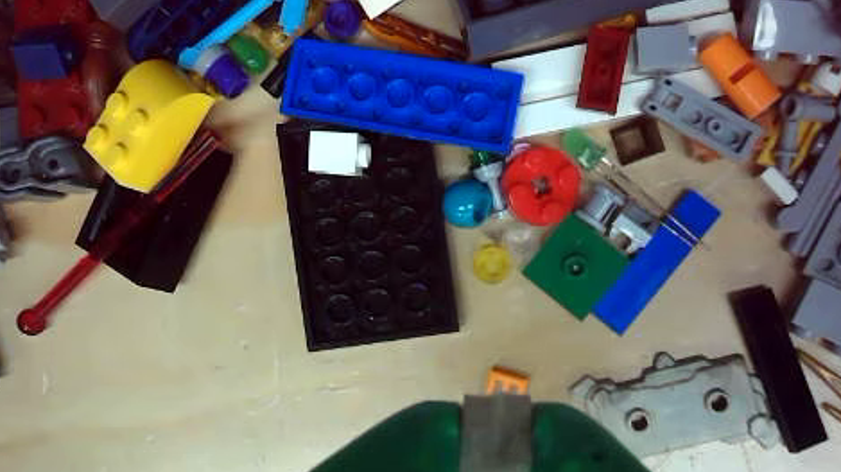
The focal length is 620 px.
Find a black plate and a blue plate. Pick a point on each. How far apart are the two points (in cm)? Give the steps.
Black plate: pixel (366, 236), depth ~ 19.9 cm
Blue plate: pixel (404, 94), depth ~ 19.0 cm
Offset across the image ~ 4.4 cm
Depth offset = 19.9 - 19.0 = 0.9 cm
Total distance = sqrt(offset across the image**2 + depth offset**2) = sqrt(4.4**2 + 0.9**2) = 4.5 cm
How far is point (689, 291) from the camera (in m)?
0.181
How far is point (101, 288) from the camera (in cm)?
22.2
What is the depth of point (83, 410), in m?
0.220
